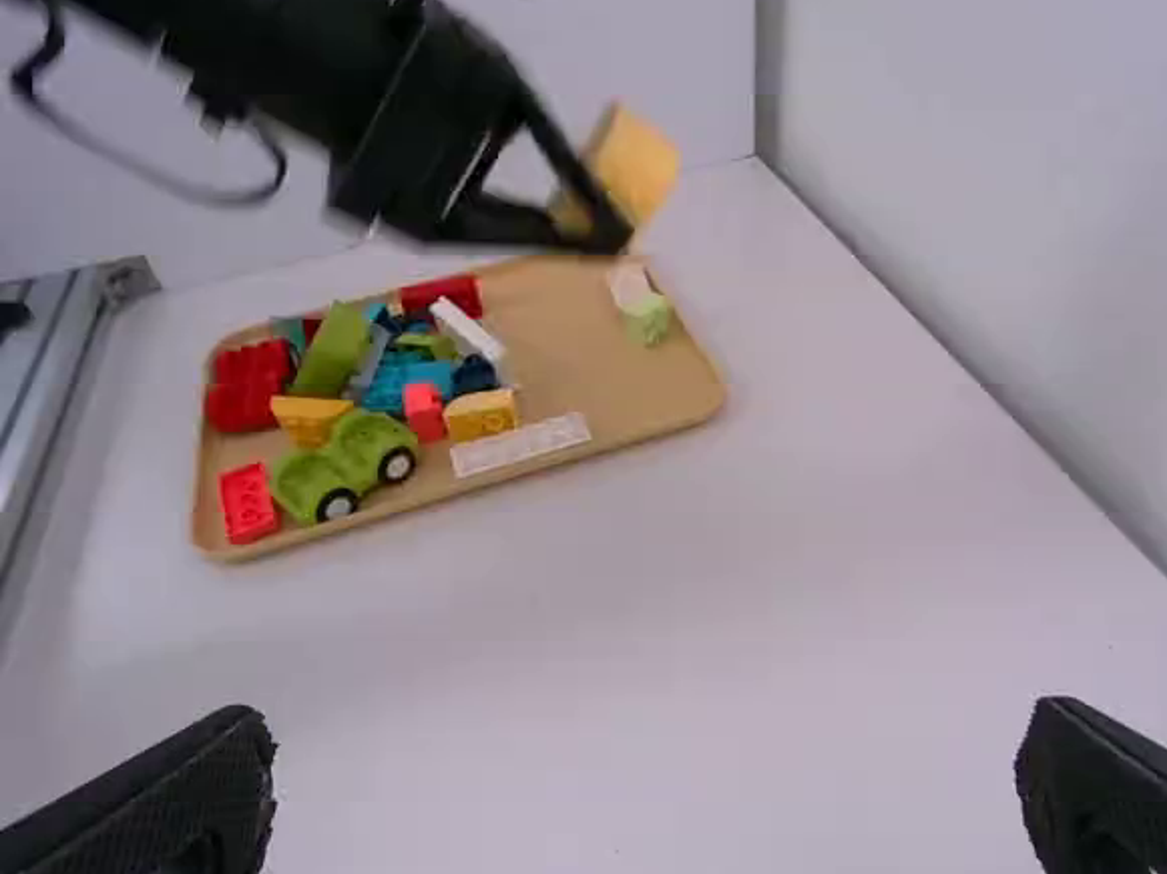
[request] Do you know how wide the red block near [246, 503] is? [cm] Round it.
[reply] It's about 4 cm across.
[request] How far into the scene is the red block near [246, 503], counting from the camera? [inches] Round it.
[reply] I'd say 21 in.
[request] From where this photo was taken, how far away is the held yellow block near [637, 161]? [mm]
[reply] Depth: 293 mm.
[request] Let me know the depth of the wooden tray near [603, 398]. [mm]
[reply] The wooden tray near [603, 398] sits about 589 mm away.
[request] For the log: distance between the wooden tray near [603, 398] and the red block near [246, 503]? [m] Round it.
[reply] 0.26 m
